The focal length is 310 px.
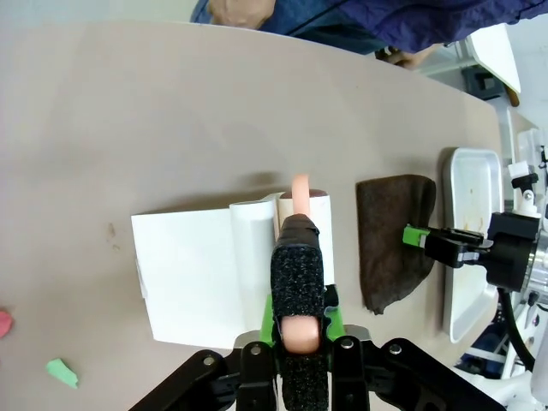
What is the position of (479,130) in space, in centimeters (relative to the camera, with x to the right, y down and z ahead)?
(46.2, -18.0, 57.8)

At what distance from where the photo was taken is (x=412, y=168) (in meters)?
0.41

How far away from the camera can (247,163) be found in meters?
0.27

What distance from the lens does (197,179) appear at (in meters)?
0.24

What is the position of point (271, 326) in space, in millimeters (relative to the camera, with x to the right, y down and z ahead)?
(-1, 44, 113)

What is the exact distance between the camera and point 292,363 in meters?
0.10

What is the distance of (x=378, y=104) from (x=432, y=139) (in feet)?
0.49

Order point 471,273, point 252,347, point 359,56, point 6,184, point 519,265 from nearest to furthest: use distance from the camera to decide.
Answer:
point 252,347 < point 6,184 < point 519,265 < point 359,56 < point 471,273

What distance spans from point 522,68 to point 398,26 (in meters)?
3.16

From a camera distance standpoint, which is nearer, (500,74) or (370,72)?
(370,72)

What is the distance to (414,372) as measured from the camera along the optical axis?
8.0 cm

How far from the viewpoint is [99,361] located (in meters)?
0.20

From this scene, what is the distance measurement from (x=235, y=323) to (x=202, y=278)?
3.8 cm

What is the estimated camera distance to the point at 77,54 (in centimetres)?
18.2

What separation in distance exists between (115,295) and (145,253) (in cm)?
4.3

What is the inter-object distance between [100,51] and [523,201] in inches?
18.14

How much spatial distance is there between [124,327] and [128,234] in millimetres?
76

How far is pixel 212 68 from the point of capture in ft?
0.81

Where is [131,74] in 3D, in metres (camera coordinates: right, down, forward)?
(-0.111, -0.106, 0.208)

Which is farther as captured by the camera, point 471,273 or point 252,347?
point 471,273

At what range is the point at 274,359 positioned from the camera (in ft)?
0.33

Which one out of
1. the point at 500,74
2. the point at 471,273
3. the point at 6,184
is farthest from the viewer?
the point at 500,74

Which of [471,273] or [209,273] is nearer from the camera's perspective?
[209,273]
